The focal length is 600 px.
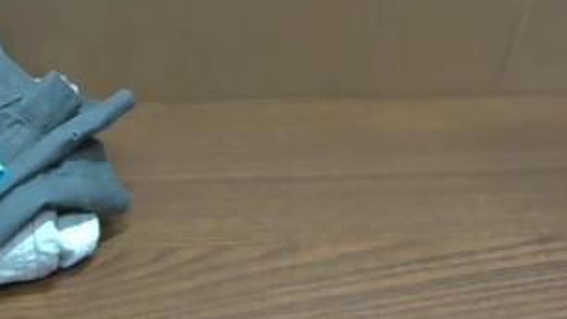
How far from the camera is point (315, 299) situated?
0.37m

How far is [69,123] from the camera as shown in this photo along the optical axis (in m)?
0.38

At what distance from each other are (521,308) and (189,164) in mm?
260

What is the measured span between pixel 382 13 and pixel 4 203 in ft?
1.36

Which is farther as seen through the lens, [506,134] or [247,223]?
[506,134]

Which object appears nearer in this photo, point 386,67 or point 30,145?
point 30,145

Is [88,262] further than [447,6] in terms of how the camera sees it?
No

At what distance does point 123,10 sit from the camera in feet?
1.81

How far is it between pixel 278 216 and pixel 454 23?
1.023ft

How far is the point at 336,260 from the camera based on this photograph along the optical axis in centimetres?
40.2

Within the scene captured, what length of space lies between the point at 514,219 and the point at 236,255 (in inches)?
8.24

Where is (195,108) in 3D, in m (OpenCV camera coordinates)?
(-0.089, -0.050, 0.592)

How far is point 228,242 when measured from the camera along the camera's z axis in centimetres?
40.6

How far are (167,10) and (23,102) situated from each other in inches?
8.05

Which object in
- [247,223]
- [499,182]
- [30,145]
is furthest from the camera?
[499,182]

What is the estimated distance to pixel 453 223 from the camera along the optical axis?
1.489 ft

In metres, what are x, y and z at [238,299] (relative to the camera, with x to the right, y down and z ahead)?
(-0.028, 0.084, 0.358)

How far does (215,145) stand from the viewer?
0.53 m

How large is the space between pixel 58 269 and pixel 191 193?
0.413ft

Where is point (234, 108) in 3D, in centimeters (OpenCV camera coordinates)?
(-5.1, -5.0, 59.9)

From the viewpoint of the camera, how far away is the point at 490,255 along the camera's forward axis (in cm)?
42.4

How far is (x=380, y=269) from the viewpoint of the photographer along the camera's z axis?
39.7cm

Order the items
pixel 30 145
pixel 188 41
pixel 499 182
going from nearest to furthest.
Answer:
pixel 30 145 → pixel 499 182 → pixel 188 41
